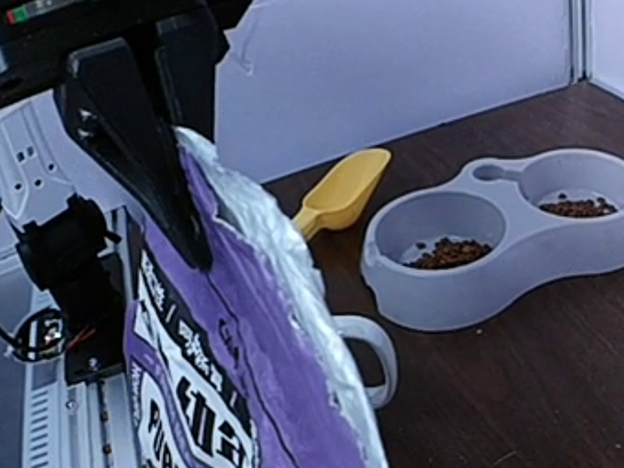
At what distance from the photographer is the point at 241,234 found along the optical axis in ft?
0.53

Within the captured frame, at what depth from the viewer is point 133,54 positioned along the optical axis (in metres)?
0.19

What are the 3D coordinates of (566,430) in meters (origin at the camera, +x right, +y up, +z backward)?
(0.184, -0.145, -0.414)

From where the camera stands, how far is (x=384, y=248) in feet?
1.93

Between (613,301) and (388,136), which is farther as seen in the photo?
(388,136)

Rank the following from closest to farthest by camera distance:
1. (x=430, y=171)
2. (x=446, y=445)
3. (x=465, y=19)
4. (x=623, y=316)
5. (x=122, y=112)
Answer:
(x=122, y=112) < (x=446, y=445) < (x=623, y=316) < (x=430, y=171) < (x=465, y=19)

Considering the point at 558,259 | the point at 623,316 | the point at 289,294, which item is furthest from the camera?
the point at 558,259

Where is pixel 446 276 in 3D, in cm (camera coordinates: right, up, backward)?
(11.1, -3.5, -50.7)

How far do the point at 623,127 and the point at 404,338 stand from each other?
45.6 cm

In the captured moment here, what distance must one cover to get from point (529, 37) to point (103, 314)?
711 mm

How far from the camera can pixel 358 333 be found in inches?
15.70

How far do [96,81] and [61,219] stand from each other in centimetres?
39.7

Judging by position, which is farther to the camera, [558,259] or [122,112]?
[558,259]

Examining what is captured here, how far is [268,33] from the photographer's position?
0.76m

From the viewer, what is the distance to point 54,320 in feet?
2.11

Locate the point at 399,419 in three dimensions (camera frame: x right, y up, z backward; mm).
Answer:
(65, -142, -460)

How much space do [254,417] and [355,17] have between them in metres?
0.70

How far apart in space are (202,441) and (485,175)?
19.45 inches

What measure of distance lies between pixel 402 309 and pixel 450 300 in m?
0.04

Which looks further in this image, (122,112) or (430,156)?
(430,156)

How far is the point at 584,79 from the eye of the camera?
2.982 feet

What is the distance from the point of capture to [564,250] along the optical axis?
1.738 feet

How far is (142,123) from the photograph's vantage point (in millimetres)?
183
